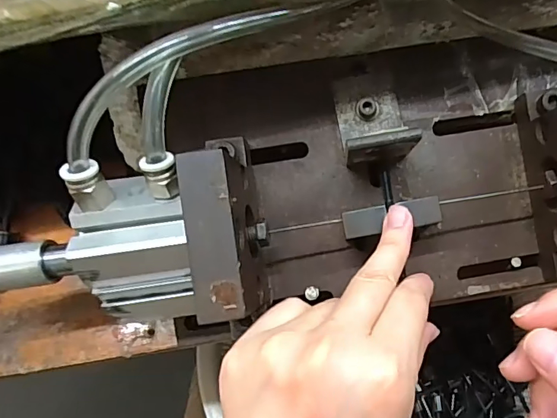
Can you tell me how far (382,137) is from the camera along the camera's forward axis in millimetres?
210

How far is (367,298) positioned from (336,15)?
184mm

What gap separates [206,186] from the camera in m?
0.198

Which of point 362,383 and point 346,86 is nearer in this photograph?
point 362,383

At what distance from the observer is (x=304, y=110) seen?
0.268 m

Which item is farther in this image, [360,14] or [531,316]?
[360,14]

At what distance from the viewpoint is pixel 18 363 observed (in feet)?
0.982

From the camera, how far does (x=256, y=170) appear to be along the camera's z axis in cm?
26.8

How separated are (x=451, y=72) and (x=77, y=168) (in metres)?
0.196

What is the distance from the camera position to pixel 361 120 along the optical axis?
0.844 ft

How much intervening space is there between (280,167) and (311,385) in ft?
0.470

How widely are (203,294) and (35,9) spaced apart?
12.6 cm

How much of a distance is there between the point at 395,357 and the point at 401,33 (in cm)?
20.6

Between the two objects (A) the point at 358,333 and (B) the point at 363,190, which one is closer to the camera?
(A) the point at 358,333

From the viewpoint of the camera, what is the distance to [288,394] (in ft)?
0.503

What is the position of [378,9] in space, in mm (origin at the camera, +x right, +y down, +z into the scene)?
(63, -122, 284)

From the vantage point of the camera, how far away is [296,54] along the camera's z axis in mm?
284

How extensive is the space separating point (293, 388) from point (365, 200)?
0.132 metres

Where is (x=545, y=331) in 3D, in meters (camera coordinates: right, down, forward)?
(0.102, 0.047, 0.160)

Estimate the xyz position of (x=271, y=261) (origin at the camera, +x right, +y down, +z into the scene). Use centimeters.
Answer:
(-0.2, 3.0, 26.5)

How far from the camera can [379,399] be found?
0.144 meters
